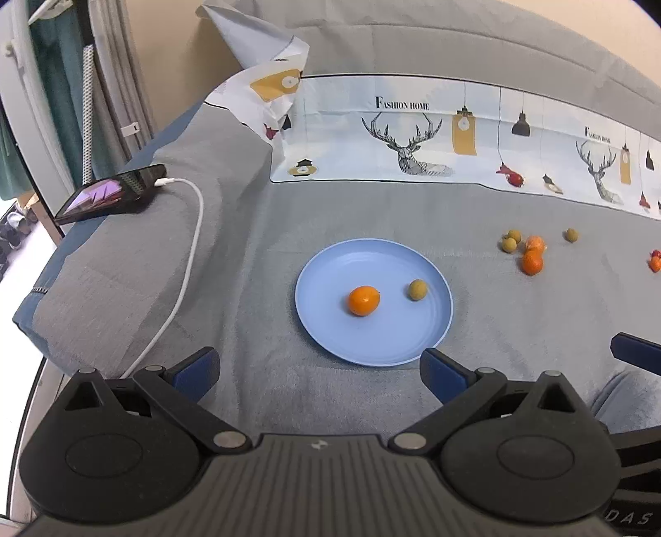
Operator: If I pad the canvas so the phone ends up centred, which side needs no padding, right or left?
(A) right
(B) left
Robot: (A)
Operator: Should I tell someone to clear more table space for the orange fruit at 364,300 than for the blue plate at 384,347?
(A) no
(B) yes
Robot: (A)
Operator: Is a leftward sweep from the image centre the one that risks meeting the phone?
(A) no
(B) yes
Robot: (B)
